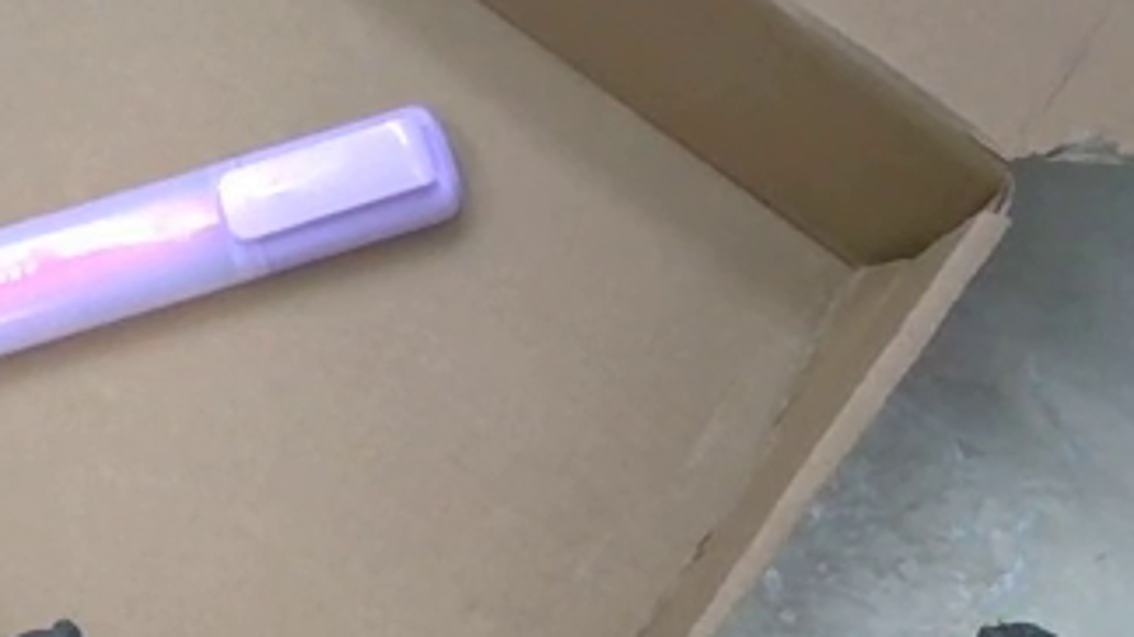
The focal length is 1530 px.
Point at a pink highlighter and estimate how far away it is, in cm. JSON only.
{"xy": [152, 243], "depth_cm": 28.5}
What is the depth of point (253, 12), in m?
0.311
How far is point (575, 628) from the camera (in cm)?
29.2
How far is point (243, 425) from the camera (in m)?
0.295
